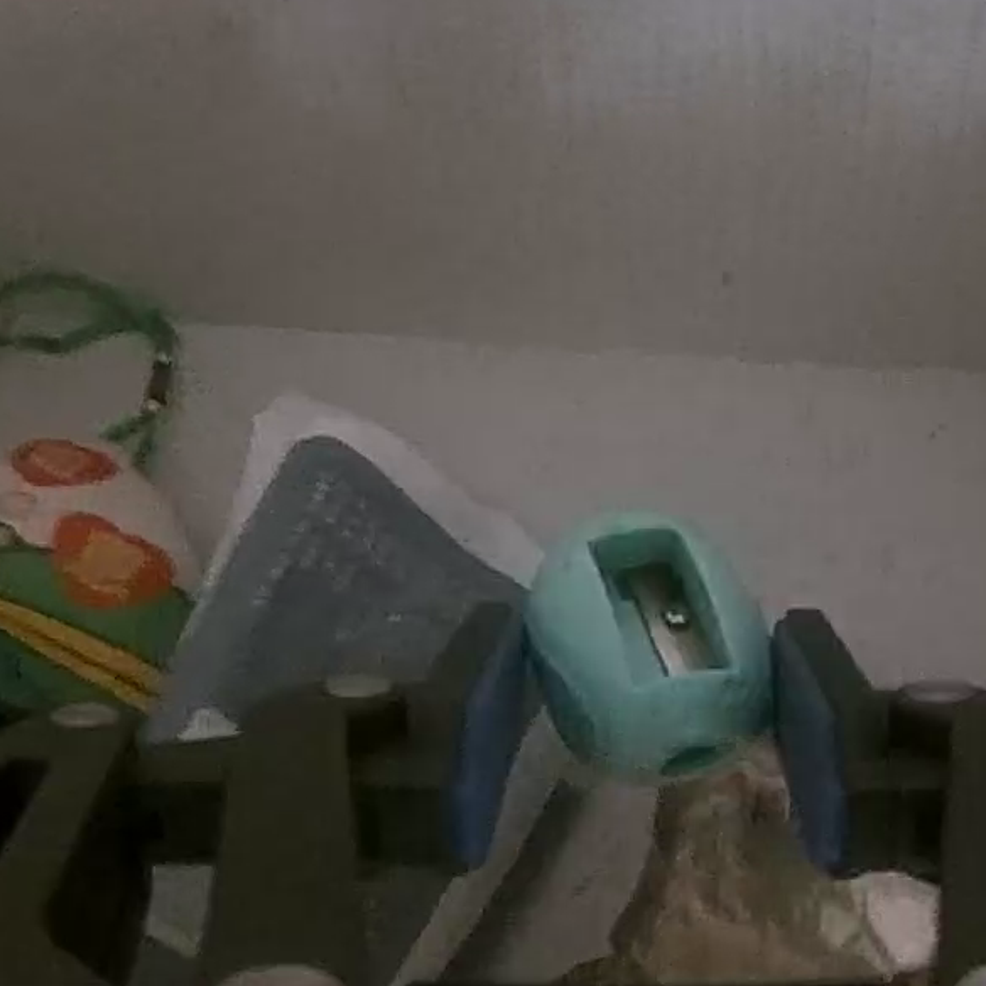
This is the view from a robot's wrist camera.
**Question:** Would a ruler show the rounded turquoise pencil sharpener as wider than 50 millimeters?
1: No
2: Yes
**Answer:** 1

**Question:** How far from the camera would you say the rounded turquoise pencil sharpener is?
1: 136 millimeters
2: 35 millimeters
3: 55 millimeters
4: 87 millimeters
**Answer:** 1

